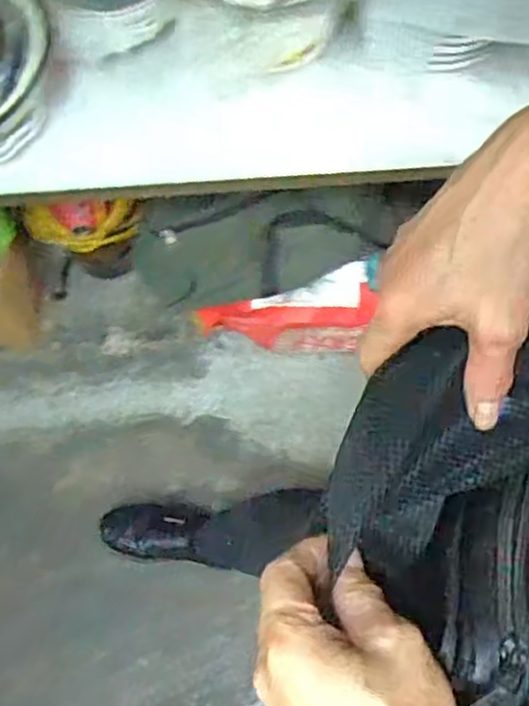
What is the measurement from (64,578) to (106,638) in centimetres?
13.2

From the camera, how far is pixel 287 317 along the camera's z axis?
120.5cm

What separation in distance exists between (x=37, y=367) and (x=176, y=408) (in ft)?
0.938

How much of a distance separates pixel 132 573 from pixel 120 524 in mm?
154

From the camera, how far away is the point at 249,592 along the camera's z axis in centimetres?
120.6

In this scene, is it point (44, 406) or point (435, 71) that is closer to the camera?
point (435, 71)

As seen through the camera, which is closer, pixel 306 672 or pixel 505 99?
pixel 306 672

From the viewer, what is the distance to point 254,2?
0.839 m

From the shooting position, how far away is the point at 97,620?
1.218 metres

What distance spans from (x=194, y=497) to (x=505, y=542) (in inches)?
39.15

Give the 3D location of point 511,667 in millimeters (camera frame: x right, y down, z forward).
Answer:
(106, 135, 303)

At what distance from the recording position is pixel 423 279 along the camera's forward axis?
346 mm

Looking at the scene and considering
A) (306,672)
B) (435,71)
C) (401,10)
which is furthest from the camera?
(435,71)

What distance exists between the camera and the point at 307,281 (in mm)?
1201

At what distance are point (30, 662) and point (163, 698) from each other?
240mm

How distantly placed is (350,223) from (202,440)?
0.486m

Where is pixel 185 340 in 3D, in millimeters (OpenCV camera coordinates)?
(-151, -22, 1357)

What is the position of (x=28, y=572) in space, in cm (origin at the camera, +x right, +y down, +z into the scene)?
(-42.5, 39.6, 127.5)

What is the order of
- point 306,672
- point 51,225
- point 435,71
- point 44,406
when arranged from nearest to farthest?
point 306,672
point 435,71
point 51,225
point 44,406

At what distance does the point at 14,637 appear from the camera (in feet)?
4.023

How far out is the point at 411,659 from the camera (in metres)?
0.290

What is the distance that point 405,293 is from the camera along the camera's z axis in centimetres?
35.5
